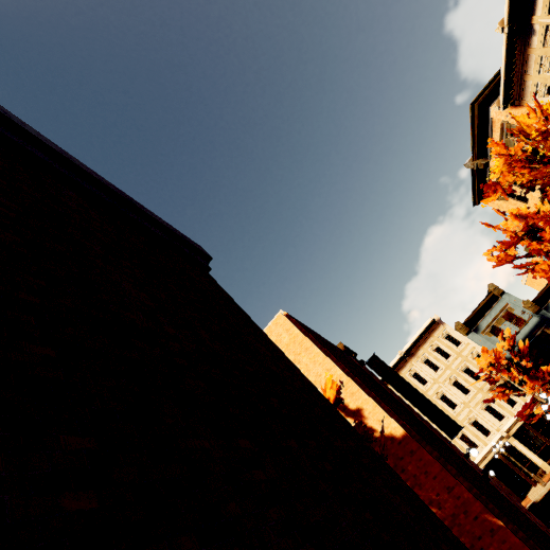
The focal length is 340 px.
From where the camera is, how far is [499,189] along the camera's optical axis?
13.9 m

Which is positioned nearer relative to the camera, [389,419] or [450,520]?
[450,520]

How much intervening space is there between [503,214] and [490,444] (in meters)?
20.4

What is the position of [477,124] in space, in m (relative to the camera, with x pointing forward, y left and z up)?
(22.78, -13.11, 9.87)

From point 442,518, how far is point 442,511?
0.56 ft

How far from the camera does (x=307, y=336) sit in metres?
13.7

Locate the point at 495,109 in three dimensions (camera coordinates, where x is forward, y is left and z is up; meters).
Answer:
(20.80, -13.02, 9.87)

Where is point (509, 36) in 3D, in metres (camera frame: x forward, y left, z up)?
(16.84, -11.25, 11.55)

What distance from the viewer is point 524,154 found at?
12.8 meters

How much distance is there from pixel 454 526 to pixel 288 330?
24.6ft

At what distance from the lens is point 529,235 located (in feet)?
73.6

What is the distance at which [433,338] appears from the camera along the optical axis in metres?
35.6

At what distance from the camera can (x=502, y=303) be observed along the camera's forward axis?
33868 millimetres

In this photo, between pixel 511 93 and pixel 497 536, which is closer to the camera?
pixel 497 536

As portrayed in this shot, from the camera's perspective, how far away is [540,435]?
29.5 meters

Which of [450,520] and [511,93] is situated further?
[511,93]

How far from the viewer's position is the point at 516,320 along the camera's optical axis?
31666mm

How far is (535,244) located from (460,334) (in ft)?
52.1

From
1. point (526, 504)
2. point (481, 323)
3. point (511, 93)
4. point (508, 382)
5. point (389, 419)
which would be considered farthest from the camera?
point (481, 323)

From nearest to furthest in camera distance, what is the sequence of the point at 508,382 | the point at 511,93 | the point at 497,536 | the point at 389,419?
the point at 497,536, the point at 389,419, the point at 511,93, the point at 508,382

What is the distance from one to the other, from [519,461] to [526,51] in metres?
29.8

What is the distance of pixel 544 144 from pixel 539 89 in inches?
281

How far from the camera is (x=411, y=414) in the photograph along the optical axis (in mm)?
16204
